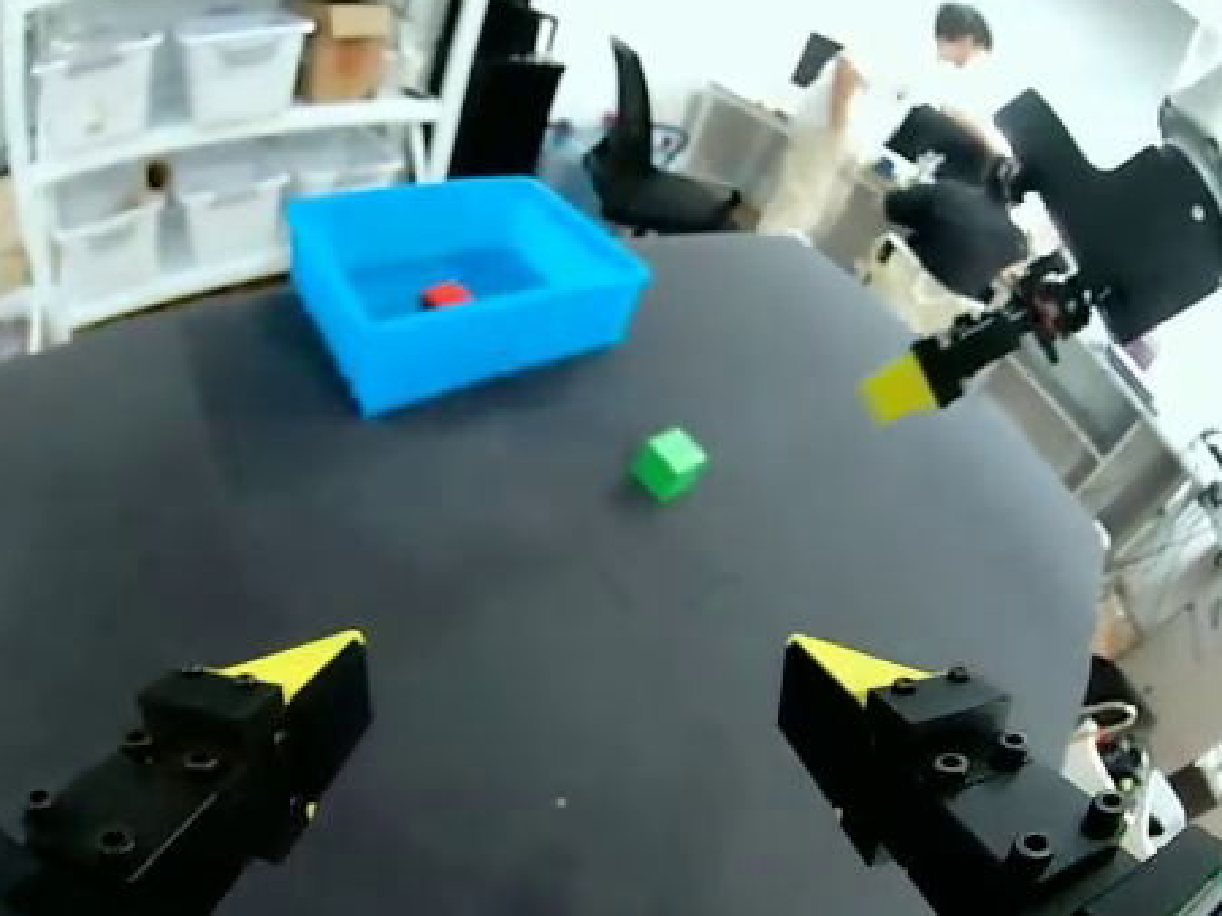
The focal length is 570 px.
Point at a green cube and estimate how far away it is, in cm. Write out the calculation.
Position in the image: (670, 462)
Opposite edges: (640, 491), (692, 440)
Apparent size = √((692 - 640)² + (491 - 440)²) = 73 px
True size ≈ 4.7 cm
Depth = focal length · true size / apparent size = 570 · 4.7 / 73 = 36.7 cm
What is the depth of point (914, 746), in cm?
6.1
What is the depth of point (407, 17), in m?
1.382
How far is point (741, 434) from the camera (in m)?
0.435
